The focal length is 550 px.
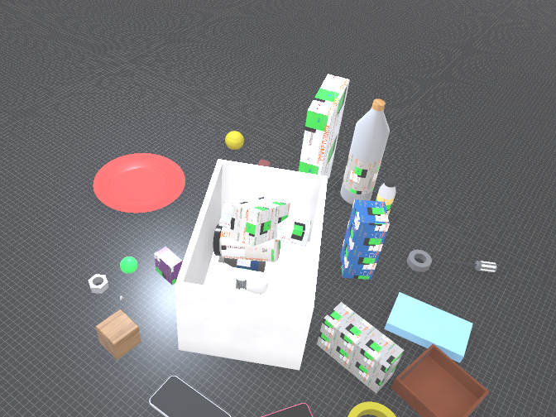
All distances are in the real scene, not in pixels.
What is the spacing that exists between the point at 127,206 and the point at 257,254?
0.415 metres

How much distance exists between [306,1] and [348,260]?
62.22 inches

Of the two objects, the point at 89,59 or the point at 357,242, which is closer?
the point at 357,242

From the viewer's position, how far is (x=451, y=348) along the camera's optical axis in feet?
3.959

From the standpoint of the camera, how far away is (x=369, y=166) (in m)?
1.455

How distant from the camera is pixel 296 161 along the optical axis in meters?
1.664

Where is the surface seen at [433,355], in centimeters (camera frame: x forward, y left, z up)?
(120.6, -33.8, -32.0)

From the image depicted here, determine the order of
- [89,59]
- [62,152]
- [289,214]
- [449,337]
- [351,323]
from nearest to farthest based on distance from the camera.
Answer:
[351,323], [449,337], [289,214], [62,152], [89,59]

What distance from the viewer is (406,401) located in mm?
1135

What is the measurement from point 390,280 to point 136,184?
730 millimetres

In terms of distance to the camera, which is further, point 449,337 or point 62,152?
point 62,152

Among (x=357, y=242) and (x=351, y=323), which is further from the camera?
(x=357, y=242)

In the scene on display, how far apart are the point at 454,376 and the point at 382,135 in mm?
593

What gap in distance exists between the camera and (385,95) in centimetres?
197.8

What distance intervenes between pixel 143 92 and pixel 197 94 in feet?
0.585

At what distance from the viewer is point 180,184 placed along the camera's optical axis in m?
1.524

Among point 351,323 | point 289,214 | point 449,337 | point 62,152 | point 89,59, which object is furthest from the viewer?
point 89,59

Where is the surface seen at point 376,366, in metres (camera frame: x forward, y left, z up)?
(1.095, -0.196, -0.314)

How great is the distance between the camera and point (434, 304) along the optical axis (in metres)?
1.326

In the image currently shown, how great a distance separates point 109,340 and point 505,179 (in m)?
1.243

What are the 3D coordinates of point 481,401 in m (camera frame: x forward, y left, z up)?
(1.151, -0.425, -0.402)

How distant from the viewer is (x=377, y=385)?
112.6 cm

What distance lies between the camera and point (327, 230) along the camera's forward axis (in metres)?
1.470
